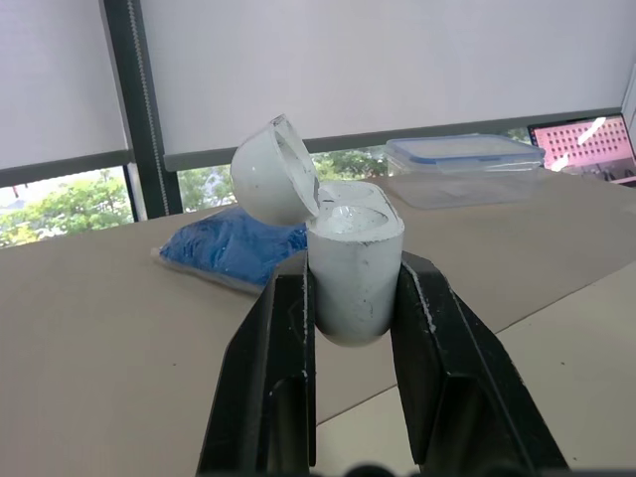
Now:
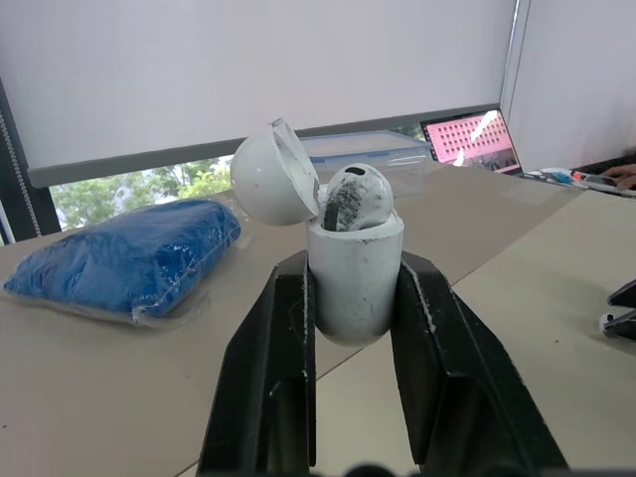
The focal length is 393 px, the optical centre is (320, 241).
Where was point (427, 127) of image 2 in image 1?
[535, 132]
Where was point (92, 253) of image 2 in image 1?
[234, 232]
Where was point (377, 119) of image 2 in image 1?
[480, 121]
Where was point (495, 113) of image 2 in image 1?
[614, 119]
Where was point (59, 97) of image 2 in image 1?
[194, 93]
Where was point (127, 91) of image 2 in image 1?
[250, 88]
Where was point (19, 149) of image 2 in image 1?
[162, 137]
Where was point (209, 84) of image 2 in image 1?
[321, 83]
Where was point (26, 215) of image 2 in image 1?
[161, 194]
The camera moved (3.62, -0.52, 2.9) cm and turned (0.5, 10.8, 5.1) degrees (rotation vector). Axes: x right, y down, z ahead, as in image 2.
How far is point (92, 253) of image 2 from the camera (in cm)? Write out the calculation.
Same point in image 1: (234, 232)
Lens distortion: small
With the camera's turn undone = (234, 232) rotated by (-0.5, -10.8, -5.1) degrees = (152, 247)
Shift in x = 152 − 92 = 60 px
Pixels from centre = 152 − 320 = -168 px
Depth = (focal length × move right − pixels from centre × move ahead) ÷ shift = (393 × 3.62 − (-168) × 2.9) ÷ 60 = (1422.66 − (-487.2)) ÷ 60 = 1909.86 ÷ 60 = 31.8 cm
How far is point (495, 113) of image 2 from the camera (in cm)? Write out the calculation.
Same point in image 1: (614, 119)
Lens distortion: small
With the camera's turn undone = (614, 119) rotated by (-0.5, -10.8, -5.1) degrees = (501, 116)
Shift in x = 501 − 495 = 6 px, too small to triangulate
Depth by eye ≈ 101.9 cm
